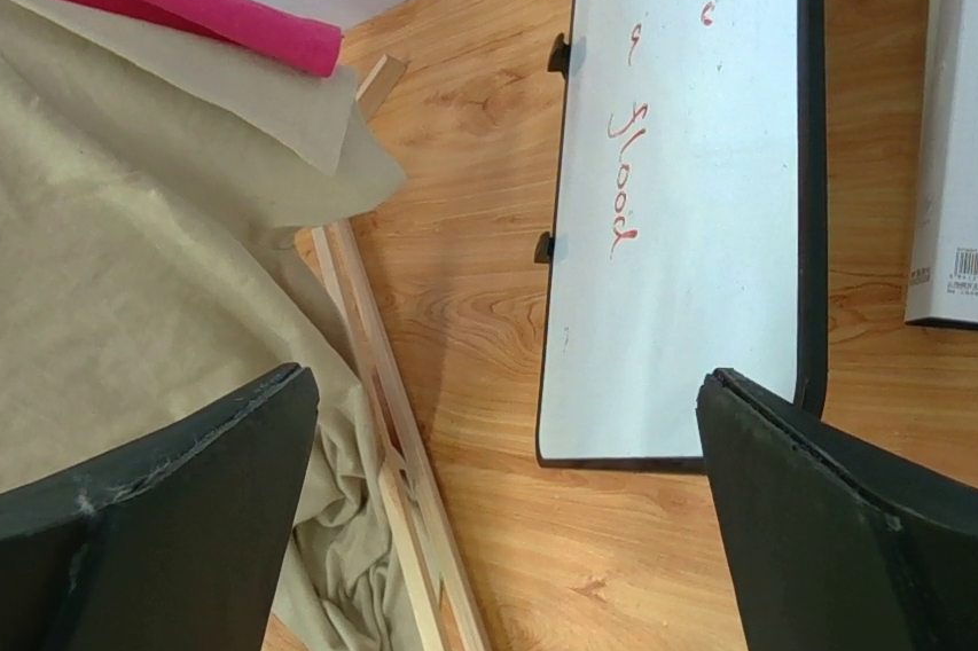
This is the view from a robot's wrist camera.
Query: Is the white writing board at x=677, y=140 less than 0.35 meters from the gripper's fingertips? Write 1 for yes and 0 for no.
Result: 1
